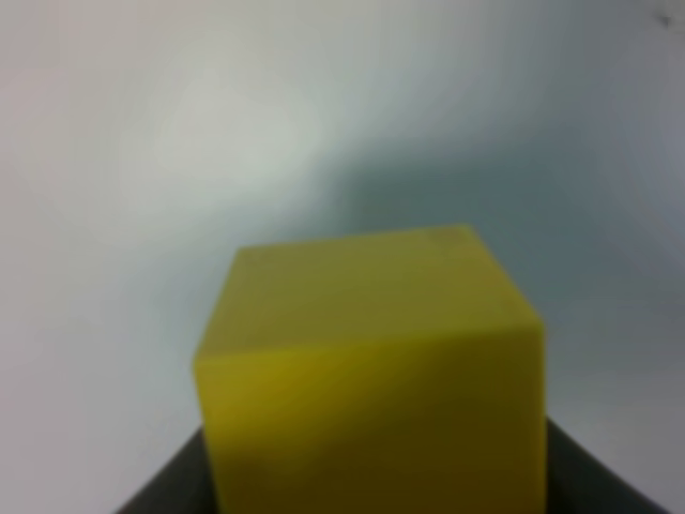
The camera sees the yellow block located at (369, 363) at a depth of 80 millimetres.
The camera sees point (466, 470) at a depth of 85 millimetres.
The camera sees point (338, 405) at a depth of 81 millimetres.
The camera sees point (99, 421) at a depth of 187 millimetres.
The camera sees point (57, 388) at a depth of 186 millimetres.
The camera sees point (658, 230) at a depth of 165 millimetres.
